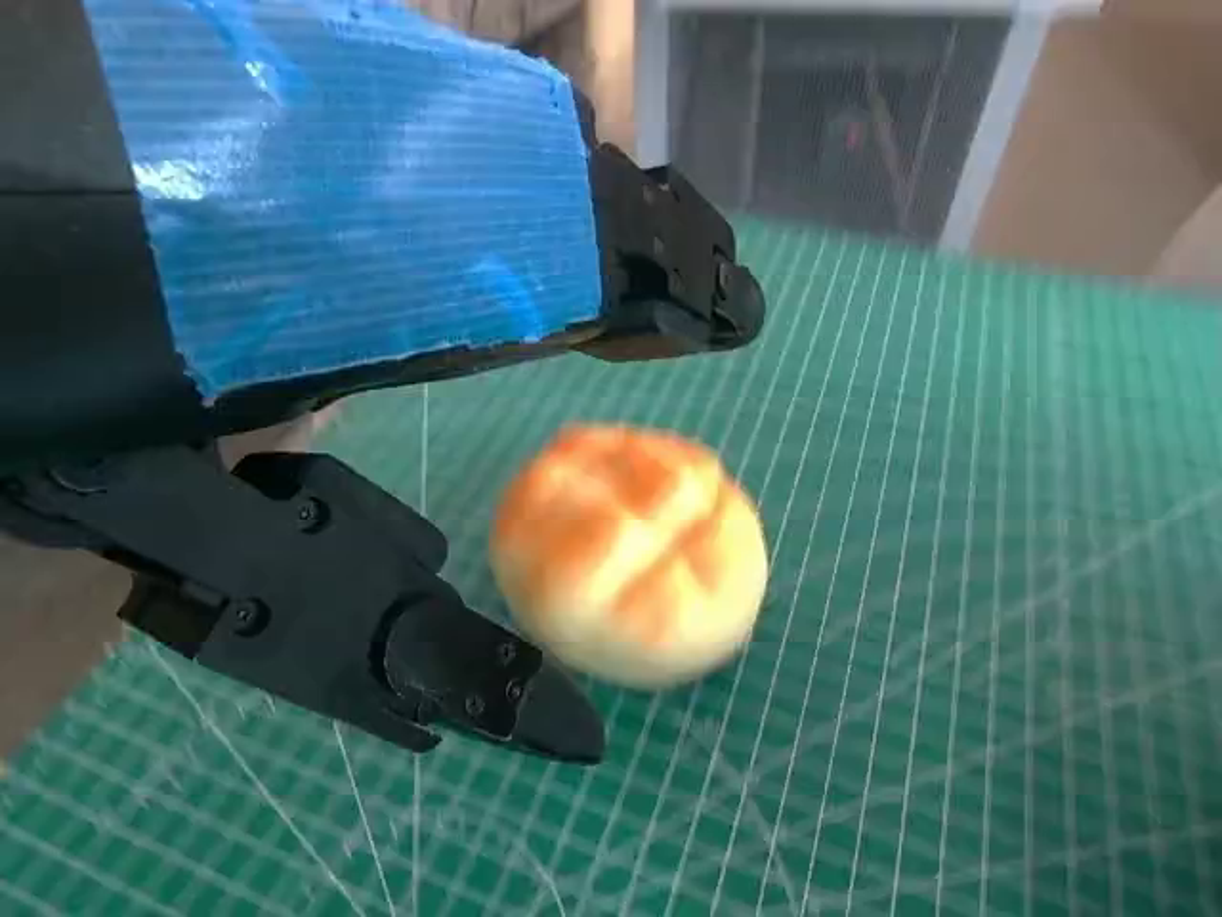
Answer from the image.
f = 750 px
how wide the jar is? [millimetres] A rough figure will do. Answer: There isn't a jar in this view.
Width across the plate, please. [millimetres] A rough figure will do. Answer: This image doesn't seem to have a plate in it.
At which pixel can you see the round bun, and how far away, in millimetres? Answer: column 631, row 554, 193 mm
